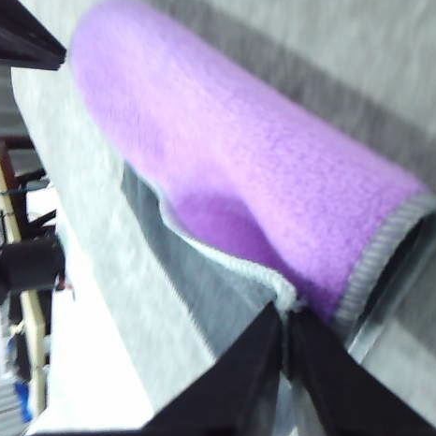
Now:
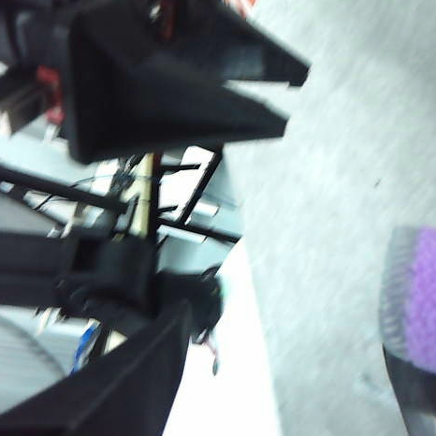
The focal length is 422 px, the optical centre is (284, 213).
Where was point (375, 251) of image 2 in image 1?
[101, 153]
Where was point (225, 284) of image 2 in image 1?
[61, 237]
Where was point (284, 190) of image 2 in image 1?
[62, 142]
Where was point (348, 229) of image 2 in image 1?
[89, 148]
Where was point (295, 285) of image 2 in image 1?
[84, 205]
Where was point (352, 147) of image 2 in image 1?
[76, 89]
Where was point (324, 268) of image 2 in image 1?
[89, 182]
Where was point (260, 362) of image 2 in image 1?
[87, 270]
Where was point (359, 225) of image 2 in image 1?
[92, 142]
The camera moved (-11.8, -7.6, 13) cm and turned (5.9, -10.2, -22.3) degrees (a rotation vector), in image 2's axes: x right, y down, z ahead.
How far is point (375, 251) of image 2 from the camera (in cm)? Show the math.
Same point in image 1: (101, 153)
Lens distortion: small
With the camera's turn undone = (101, 153) rotated by (-5.9, 10.2, 22.3) degrees = (210, 151)
Parallax in x = 210 - 375 = -165 px
Pixels from centre = 210 - 284 = -74 px
Depth = (focal length * move right - pixels from centre * move ahead) / parallax = (422 * (-11.8) - (-74) * 13) / (-165) = (-4979.6 - (-962)) / (-165) = -4017.6 / (-165) = 24.3 cm
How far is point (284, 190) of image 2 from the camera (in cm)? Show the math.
Same point in image 1: (62, 142)
Lens distortion: small
With the camera's turn undone = (62, 142) rotated by (-5.9, 10.2, 22.3) degrees = (183, 130)
Parallax in x = 183 - 284 = -101 px
Pixels from centre = 183 - 284 = -101 px
Depth = (focal length * move right - pixels from centre * move ahead) / parallax = (422 * (-11.8) - (-101) * 13) / (-101) = (-4979.6 - (-1313)) / (-101) = -3666.6 / (-101) = 36.3 cm
